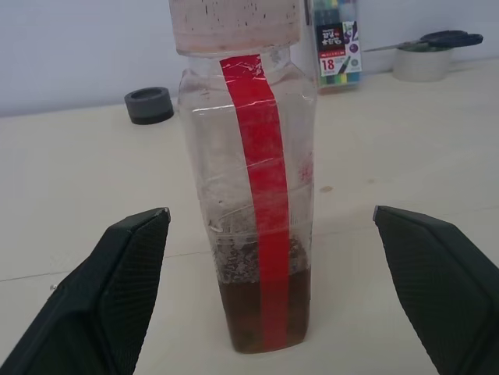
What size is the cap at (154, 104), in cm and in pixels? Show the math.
Actual size: about 6.0 cm
Edges: (129, 111), (170, 100)
Size in pixels = sqrt((170 - 129)^2 + (111 - 100)^2) = 42 px
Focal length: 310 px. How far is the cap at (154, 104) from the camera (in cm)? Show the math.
Distance = focal length * actual size / size in pixels = 310 * 6.0 / 42 = 44.3 cm
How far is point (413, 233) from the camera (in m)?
0.08
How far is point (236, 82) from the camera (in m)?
0.10
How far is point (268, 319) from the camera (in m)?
0.14
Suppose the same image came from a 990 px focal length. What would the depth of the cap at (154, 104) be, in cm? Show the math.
Distance = focal length * actual size / size in pixels = 990 * 6.0 / 42 = 141.4 cm
